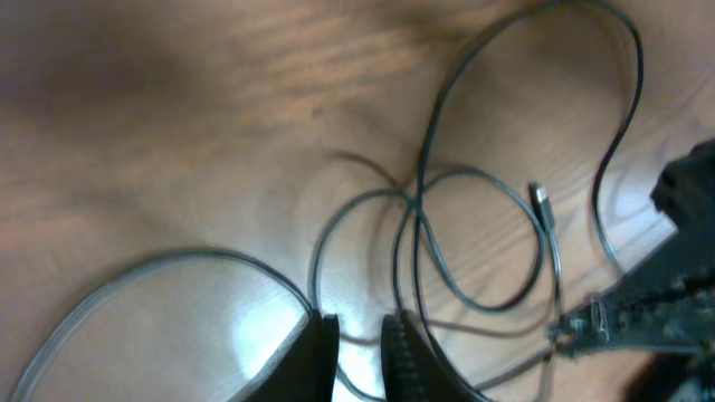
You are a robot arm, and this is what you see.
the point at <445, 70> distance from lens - 29.1 cm
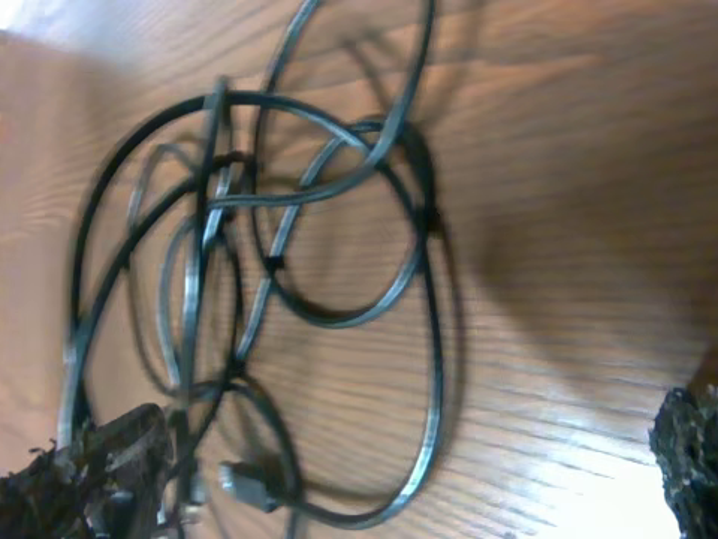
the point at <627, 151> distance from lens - 10.5 cm
